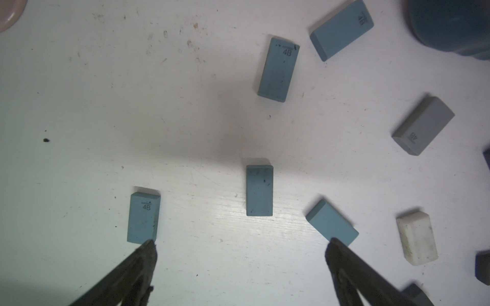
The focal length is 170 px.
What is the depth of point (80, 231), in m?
0.17
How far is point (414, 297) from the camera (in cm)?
17.2
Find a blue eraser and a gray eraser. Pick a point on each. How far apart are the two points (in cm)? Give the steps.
Blue eraser: pixel (278, 69), depth ≈ 14.4 cm
Gray eraser: pixel (423, 125), depth ≈ 14.9 cm
Difference in the image plane ≈ 13.4 cm
Depth difference = 14.9 − 14.4 = 0.5 cm
Distance = √(difference in the image plane² + depth difference²) = √(13.4² + 0.5²) = 13.4 cm
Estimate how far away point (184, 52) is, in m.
0.15
